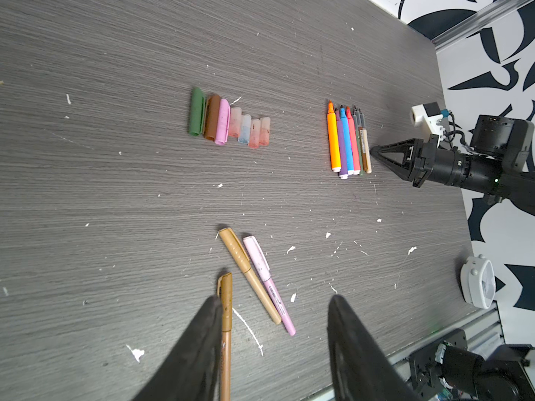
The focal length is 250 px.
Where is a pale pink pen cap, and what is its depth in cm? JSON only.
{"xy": [224, 110], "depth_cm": 33.7}
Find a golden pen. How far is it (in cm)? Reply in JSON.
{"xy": [232, 242], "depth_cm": 31.0}
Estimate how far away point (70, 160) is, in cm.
25.0
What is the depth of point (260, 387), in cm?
30.7
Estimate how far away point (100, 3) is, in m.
0.291
